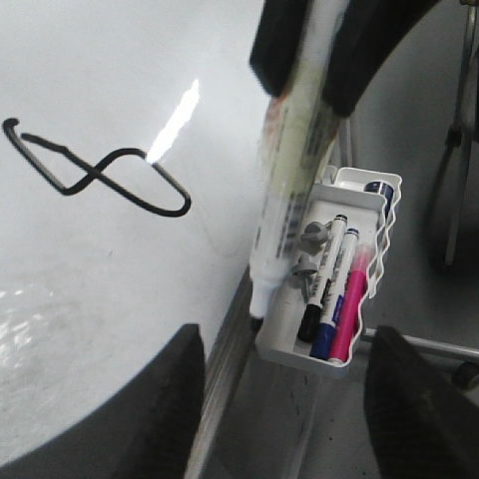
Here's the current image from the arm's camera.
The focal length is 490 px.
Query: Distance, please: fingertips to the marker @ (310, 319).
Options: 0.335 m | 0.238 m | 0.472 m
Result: 0.335 m
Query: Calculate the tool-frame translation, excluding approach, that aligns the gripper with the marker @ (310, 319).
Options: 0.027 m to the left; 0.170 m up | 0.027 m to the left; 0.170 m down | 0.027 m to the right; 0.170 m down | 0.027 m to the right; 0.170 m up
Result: 0.027 m to the right; 0.170 m down
